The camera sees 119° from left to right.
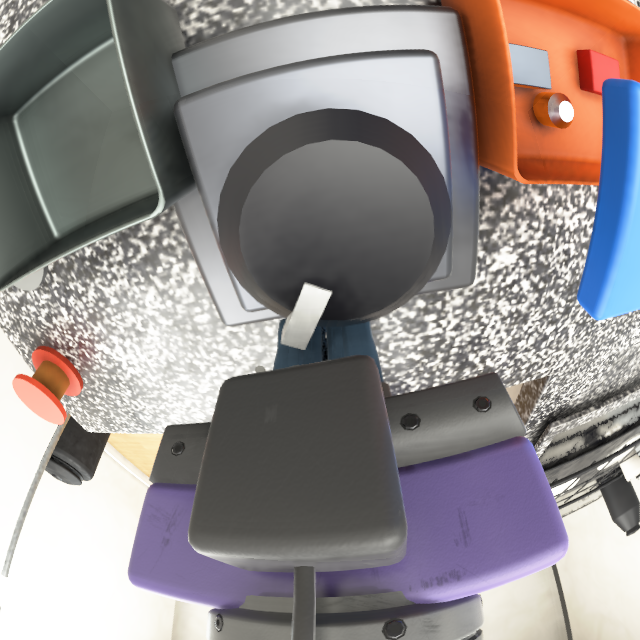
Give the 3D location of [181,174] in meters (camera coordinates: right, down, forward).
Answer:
(-0.070, -0.073, 0.132)

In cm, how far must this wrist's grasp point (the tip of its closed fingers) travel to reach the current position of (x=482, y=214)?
15.5

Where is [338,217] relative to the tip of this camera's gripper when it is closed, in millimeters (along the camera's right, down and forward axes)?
(1, -15, -84)

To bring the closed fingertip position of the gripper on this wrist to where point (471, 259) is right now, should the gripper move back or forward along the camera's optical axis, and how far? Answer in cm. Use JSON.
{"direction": "forward", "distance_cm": 3.9}

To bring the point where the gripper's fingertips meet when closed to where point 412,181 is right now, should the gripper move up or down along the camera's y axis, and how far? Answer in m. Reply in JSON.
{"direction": "up", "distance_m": 0.024}

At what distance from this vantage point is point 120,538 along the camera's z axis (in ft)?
6.66

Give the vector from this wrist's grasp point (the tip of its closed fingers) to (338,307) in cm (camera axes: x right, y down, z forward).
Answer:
(0.2, 0.7, -6.7)

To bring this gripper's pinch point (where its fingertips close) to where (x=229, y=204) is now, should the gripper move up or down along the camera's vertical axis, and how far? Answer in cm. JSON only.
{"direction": "up", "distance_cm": 2.0}

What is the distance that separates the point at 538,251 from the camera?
0.749 feet

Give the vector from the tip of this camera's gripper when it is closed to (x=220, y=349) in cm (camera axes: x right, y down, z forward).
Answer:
(-10.1, 3.9, 13.2)

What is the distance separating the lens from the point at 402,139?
0.215 feet

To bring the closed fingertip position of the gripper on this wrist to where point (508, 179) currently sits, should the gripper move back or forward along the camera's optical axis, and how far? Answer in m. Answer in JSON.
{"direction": "forward", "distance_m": 0.034}

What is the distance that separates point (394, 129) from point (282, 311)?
0.202 ft

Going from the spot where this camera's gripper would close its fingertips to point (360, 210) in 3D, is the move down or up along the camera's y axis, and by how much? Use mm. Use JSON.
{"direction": "up", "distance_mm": 17}

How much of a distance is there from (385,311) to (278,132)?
61 millimetres

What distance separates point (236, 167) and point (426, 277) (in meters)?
0.06

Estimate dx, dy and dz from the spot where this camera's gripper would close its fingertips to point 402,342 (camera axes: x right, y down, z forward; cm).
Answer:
(7.6, 3.2, 13.1)

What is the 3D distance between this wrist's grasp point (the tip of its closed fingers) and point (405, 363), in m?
0.18

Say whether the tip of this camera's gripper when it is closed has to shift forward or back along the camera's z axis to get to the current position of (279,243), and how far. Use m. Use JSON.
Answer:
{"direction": "back", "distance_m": 0.080}

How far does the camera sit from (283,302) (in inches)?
3.51
